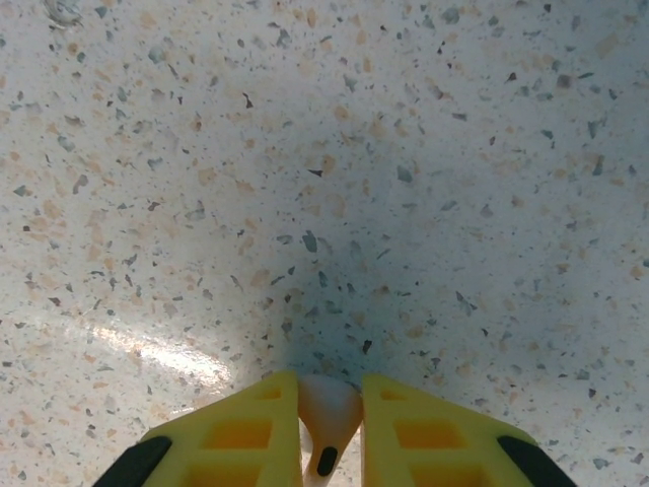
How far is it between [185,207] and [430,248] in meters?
0.058

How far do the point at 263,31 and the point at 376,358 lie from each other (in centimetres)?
8.0

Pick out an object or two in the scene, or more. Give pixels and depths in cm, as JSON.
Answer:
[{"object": "pale-pink earbud", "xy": [331, 404], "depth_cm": 8.9}]

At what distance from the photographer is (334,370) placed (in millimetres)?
99

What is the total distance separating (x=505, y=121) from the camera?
0.089m

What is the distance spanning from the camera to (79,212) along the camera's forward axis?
92 mm

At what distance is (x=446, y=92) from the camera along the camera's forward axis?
8.8cm

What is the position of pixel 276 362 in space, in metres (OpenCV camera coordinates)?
(-0.012, 0.029, 0.098)

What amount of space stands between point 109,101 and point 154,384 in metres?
0.068

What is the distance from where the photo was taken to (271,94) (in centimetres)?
8.7

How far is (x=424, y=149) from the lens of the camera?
90 millimetres

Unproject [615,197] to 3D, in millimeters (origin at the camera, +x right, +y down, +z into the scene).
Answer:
(68, -12, 92)

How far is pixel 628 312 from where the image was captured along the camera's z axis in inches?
3.83

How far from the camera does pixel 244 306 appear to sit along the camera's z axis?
3.78 inches

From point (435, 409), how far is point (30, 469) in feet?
0.347
